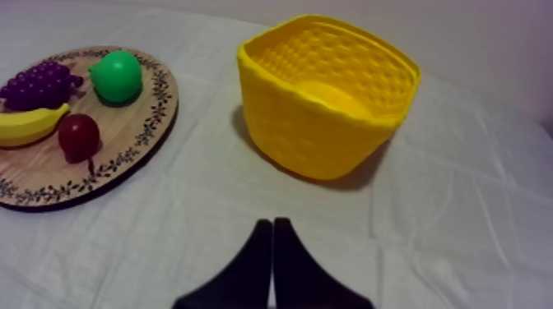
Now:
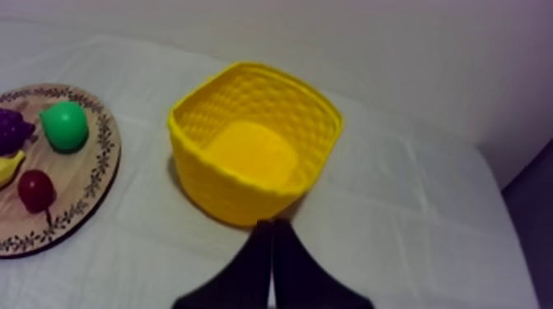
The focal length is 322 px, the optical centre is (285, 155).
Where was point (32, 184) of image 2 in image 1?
[75, 127]
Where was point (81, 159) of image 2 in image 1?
[133, 111]
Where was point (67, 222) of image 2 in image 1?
[113, 170]
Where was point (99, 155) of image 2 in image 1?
[155, 106]
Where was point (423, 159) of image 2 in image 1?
[493, 129]
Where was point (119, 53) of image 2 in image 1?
[174, 23]
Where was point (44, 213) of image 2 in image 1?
[85, 162]
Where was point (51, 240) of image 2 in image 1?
[91, 189]
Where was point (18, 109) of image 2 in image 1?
[65, 66]
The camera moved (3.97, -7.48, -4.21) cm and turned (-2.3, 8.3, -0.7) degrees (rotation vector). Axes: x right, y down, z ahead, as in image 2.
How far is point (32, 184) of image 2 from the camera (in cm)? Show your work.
Match in image 1: (75, 127)
Lens distortion: too large to triangulate
Estimated depth ~ 28.0 cm
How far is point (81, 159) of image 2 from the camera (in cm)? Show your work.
Match in image 1: (133, 111)
Lens distortion: too large to triangulate
Estimated depth ~ 36.2 cm
